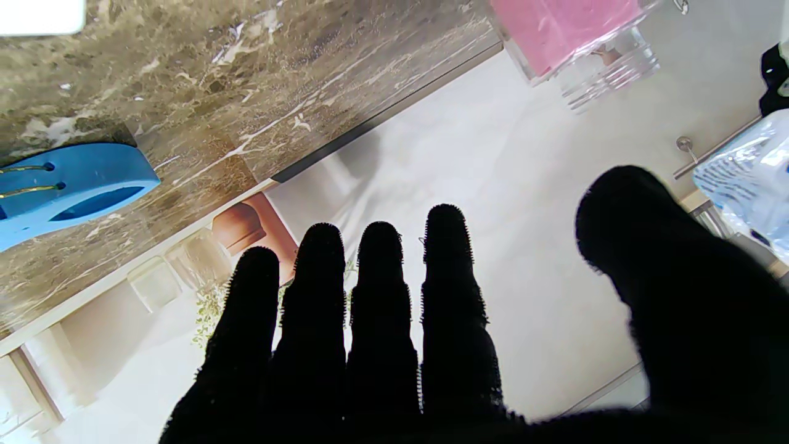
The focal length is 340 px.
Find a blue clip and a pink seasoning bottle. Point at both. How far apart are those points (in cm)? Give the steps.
Blue clip: at (64, 187), depth ≈ 17.2 cm
Pink seasoning bottle: at (574, 41), depth ≈ 17.5 cm
Difference across the image ≈ 27.6 cm
Depth difference = 17.5 − 17.2 = 0.3 cm
Distance = √(difference across the image² + depth difference²) = √(27.6² + 0.3²) = 27.6 cm
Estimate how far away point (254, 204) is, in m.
0.58
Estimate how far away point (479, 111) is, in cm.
63.2
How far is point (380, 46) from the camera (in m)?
0.29
